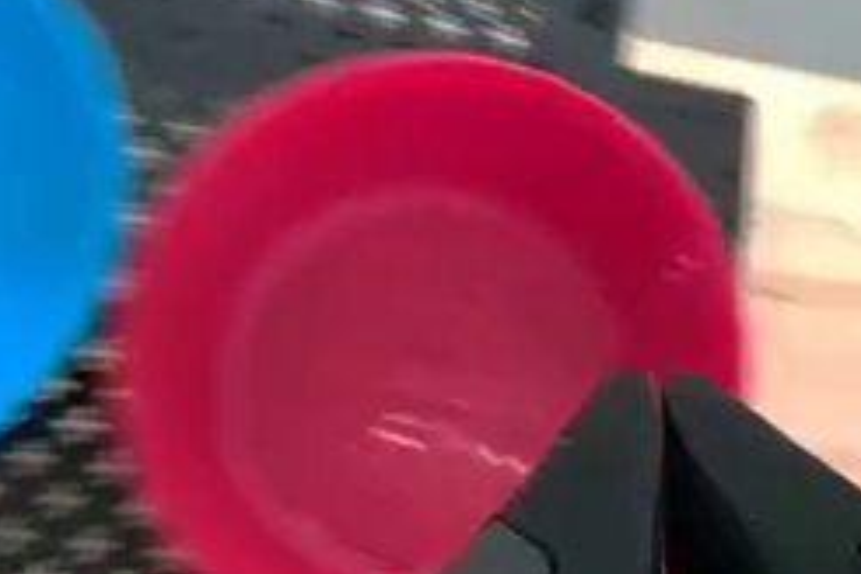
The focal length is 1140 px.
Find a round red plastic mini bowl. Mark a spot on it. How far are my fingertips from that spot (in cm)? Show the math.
Where the fingertips would meet: at (686, 437), depth ≈ 10.9 cm
Round red plastic mini bowl: at (428, 246), depth ≈ 25.2 cm
Ahead = object depth − fingertip depth = 25.2 − 10.9 = 14.3 cm
Right of the fingertips ≈ -4.3 cm
Down from the fingertips ≈ -1.8 cm
Distance = √(ahead² + right² + down²) = √(14.3² + (-4.3)² + (-1.8)²) = 15.0 cm
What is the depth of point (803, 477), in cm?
8.1
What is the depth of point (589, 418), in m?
0.094
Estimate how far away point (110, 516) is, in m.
0.238
